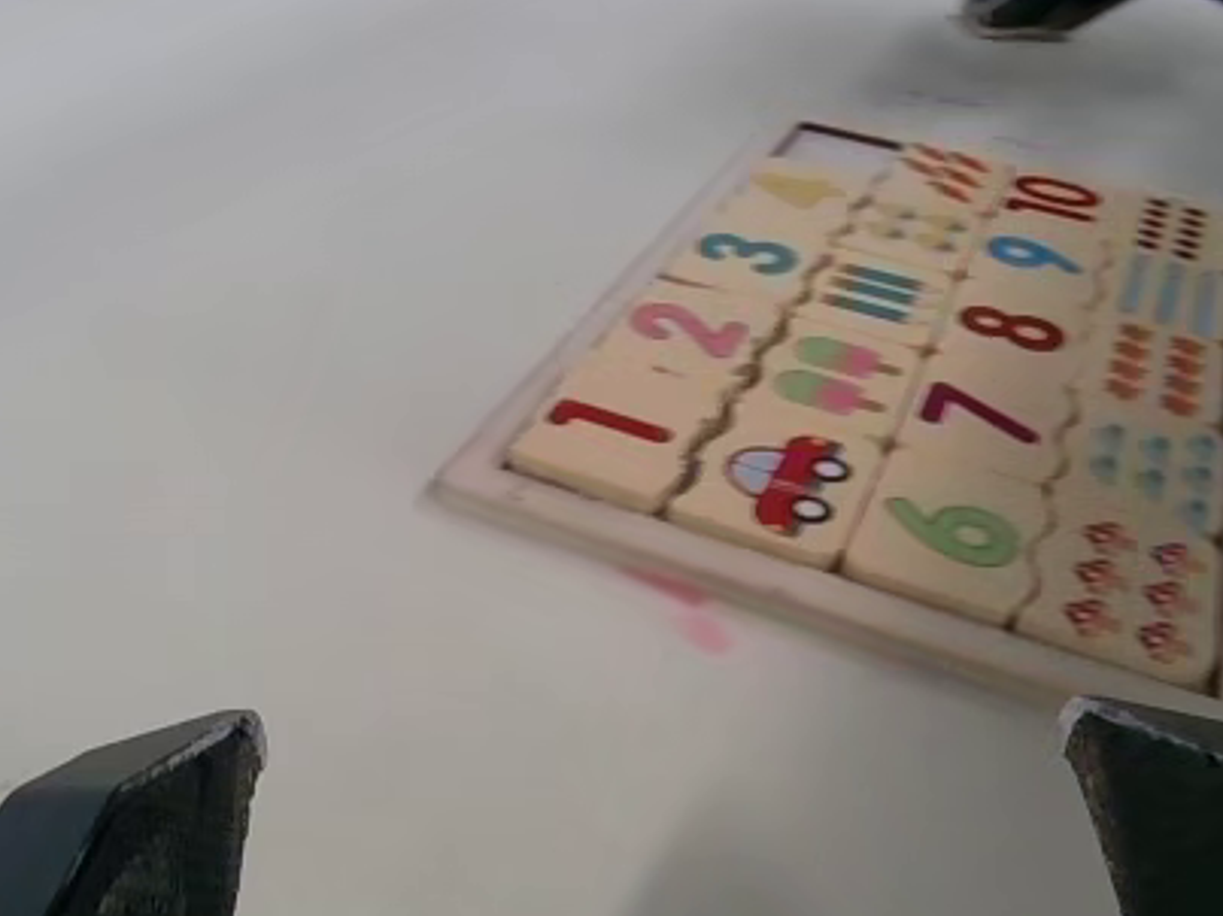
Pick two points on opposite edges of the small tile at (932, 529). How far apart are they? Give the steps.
True size ≈ 2.7 cm
Edge pixels: (865, 509), (1031, 559)
Size in pixels = √((1031 - 865)² + (559 - 509)²) = 173 px
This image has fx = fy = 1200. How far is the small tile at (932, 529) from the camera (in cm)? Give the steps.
Depth = focal length × true size / size in pixels = 1200 × 2.7 / 173 = 18.7 cm
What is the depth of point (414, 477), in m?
0.20
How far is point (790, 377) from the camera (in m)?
0.23
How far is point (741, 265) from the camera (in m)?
0.26
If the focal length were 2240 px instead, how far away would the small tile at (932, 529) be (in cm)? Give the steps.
Depth = focal length × true size / size in pixels = 2240 × 2.7 / 173 = 35.0 cm
